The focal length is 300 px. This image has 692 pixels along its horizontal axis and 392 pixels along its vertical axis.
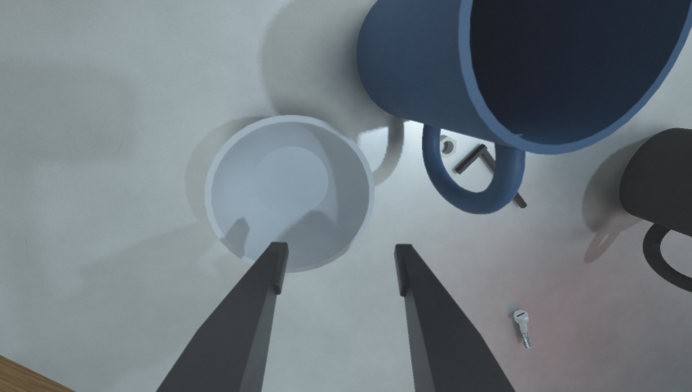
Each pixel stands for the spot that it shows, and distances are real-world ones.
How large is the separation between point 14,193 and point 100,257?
0.052m

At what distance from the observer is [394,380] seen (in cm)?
27.0

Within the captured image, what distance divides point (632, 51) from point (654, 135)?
200mm

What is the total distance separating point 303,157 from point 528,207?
0.585 ft

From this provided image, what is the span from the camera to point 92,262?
181 millimetres

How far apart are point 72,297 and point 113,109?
121 millimetres

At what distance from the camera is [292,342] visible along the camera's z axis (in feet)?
0.761

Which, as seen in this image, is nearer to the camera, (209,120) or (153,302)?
(209,120)

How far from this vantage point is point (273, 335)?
0.742 ft

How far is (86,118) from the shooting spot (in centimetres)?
15.6

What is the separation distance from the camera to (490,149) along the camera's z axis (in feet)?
0.686

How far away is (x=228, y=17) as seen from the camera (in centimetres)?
15.3

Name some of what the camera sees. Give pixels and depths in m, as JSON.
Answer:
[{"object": "hex key", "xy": [490, 163], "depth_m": 0.208}, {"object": "mug", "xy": [521, 73], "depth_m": 0.142}, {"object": "nut", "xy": [450, 146], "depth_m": 0.199}, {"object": "bolt", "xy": [522, 321], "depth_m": 0.261}, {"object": "bowl", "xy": [290, 191], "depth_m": 0.186}]

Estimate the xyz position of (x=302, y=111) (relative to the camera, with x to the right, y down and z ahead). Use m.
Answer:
(-0.026, -0.049, 0.176)

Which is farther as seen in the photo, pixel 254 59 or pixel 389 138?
pixel 389 138

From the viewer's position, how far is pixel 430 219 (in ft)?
0.718

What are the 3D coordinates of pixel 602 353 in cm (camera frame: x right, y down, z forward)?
(27.3, 16.7, 32.0)

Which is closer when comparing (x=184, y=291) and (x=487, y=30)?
(x=487, y=30)
